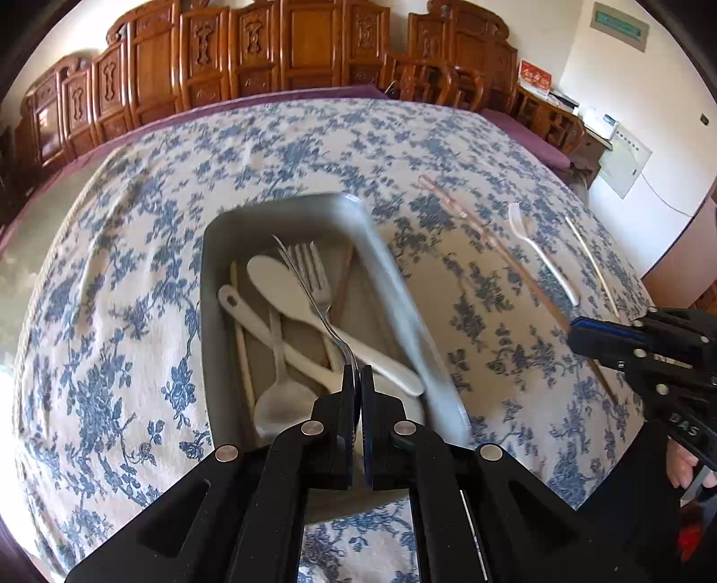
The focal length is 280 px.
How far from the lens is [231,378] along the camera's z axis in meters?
0.162

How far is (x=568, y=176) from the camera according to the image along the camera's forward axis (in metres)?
0.915

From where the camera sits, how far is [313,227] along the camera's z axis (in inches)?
8.91

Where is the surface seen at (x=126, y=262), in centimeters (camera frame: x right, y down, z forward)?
(-24.8, -4.6, 21.5)

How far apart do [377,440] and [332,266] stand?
0.570 ft

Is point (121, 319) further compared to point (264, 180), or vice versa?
point (264, 180)

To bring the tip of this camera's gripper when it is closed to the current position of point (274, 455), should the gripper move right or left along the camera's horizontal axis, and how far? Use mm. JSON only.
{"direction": "left", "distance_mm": 23}

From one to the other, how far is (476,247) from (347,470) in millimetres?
264

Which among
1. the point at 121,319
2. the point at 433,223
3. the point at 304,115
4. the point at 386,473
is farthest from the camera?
the point at 304,115

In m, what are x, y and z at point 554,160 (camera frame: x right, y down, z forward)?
(0.833, -0.612, 0.826)

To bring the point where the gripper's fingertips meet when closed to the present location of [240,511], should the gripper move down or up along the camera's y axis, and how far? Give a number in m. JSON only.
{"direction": "down", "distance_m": 0.020}

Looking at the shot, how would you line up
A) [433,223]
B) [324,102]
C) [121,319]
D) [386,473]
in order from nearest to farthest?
1. [386,473]
2. [121,319]
3. [433,223]
4. [324,102]

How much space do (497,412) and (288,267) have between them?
0.196m

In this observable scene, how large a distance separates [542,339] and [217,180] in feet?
1.357

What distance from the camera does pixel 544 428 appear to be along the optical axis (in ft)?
0.561

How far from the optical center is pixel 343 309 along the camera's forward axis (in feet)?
0.696

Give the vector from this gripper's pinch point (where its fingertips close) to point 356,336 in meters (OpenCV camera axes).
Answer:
(-0.001, -0.012, 0.070)

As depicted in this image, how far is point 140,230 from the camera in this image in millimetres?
241

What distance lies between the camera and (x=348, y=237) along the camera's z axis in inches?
9.32

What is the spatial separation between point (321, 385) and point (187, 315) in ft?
0.409

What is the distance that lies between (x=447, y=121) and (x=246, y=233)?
55.9 centimetres

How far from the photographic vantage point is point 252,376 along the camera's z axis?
0.175m

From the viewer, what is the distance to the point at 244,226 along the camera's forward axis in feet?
0.657

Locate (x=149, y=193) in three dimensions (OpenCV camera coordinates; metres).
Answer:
(-0.290, -0.155, 0.279)

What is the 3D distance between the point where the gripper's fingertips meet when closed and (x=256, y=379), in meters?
0.082

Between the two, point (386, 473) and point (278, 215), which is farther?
point (278, 215)
